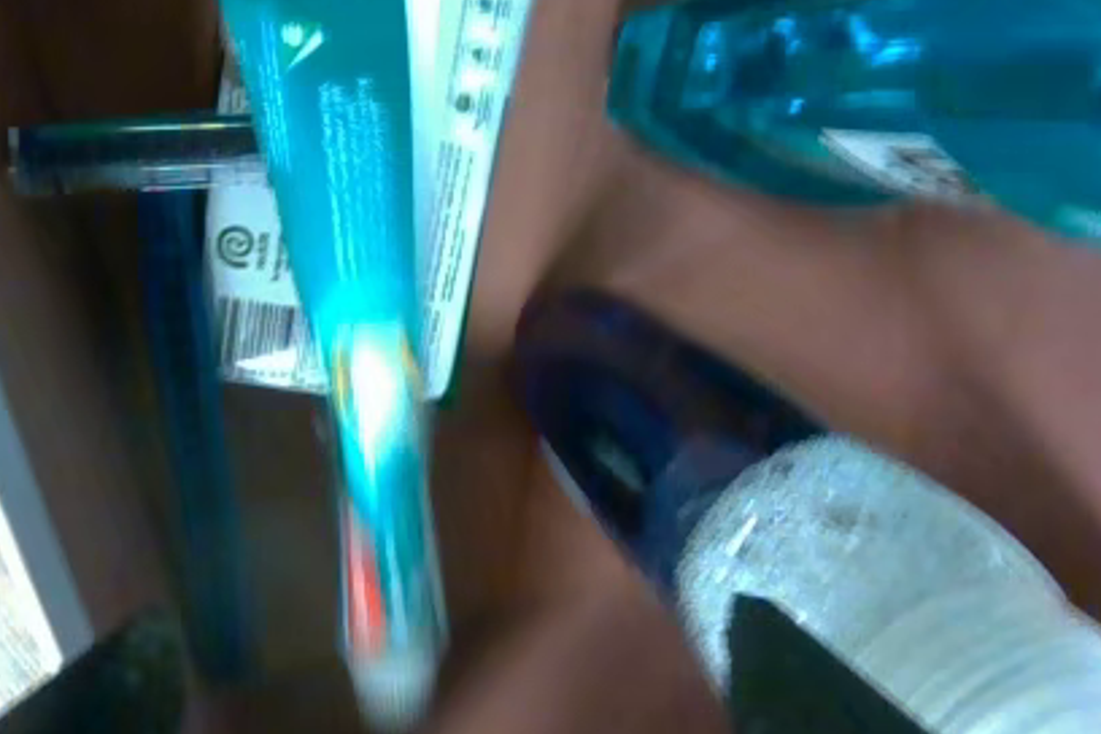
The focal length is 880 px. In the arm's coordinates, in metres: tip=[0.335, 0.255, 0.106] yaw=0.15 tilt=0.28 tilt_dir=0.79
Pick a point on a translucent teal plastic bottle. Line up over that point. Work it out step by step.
Translucent teal plastic bottle: at (1067, 82)
Going straight down, the gripper lands at: (365, 471)
Gap right in the image: about 0.068 m
Gap up in the image: about 0.060 m
Image right, in the arm's axes = (cos(yaw), sin(yaw)) = (cos(0.15), sin(0.15)) = (0.989, 0.149)
Image up, in the arm's axes = (-sin(yaw), cos(yaw)) = (-0.149, 0.989)
Move = gap right * image right + gap up * image up = 0.068 * (0.989, 0.149) + 0.060 * (-0.149, 0.989) = (0.058, 0.069) m
New position = tip + move = (0.335, 0.255) + (0.058, 0.069) = (0.393, 0.324) m
Distance to move = sqrt(0.058^2 + 0.069^2) = 0.090 m
Lined up before the move (within 0.02 m)? 0.090 >= 0.02, so no
